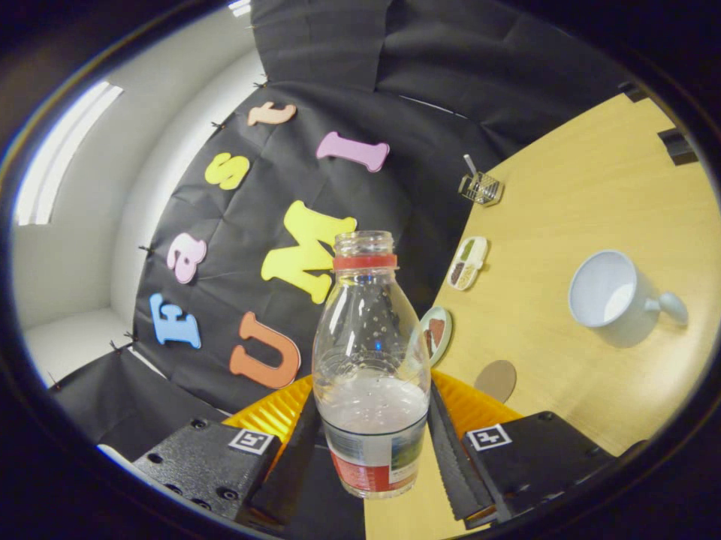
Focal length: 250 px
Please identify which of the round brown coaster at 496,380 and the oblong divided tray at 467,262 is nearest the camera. The round brown coaster.
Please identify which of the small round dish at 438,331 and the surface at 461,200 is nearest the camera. The small round dish at 438,331.
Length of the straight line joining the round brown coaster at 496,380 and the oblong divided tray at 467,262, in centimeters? ~39.0 centimeters.
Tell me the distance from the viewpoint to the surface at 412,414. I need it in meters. ~0.087 meters.
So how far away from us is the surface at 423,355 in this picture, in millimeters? ~99 millimeters.
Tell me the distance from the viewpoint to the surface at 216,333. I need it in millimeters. ~854 millimeters.
